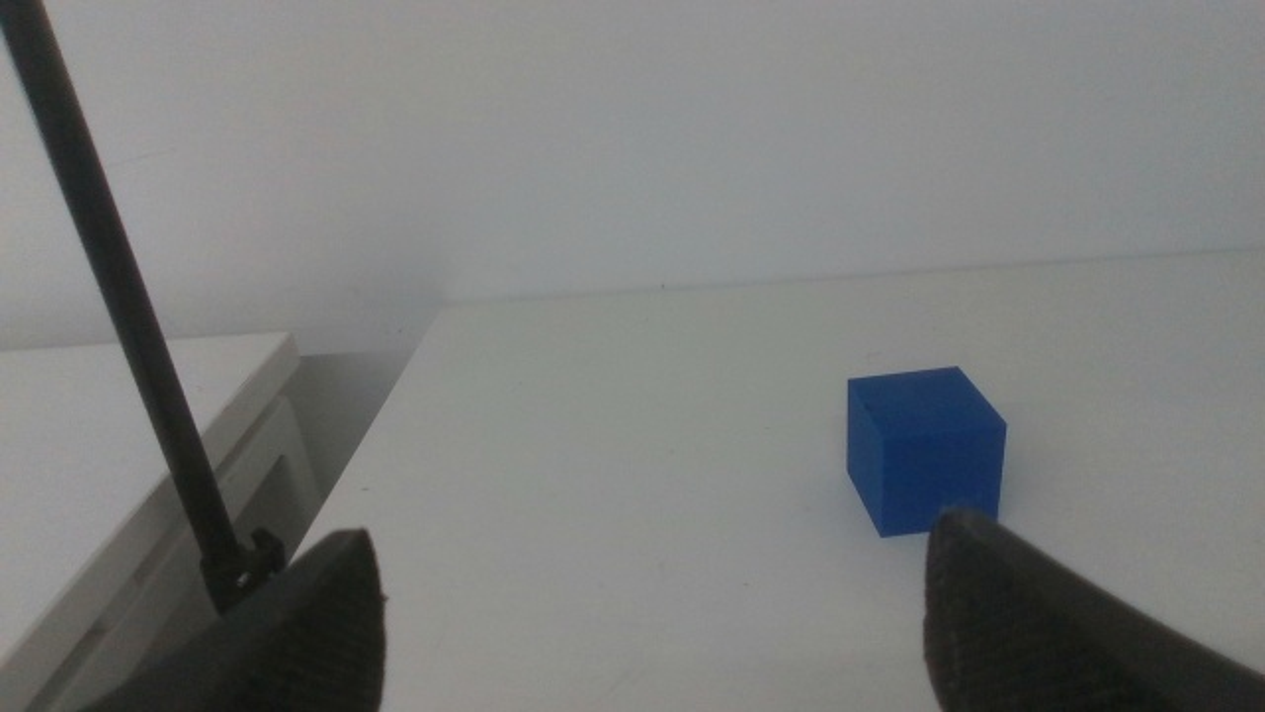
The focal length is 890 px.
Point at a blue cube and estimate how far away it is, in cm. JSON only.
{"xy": [927, 453], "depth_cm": 36.6}
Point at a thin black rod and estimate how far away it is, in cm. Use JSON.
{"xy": [119, 297], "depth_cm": 42.4}
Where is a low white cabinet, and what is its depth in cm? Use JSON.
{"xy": [119, 424], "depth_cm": 54.3}
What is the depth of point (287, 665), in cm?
9.0
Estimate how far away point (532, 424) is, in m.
0.505
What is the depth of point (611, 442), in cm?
47.9
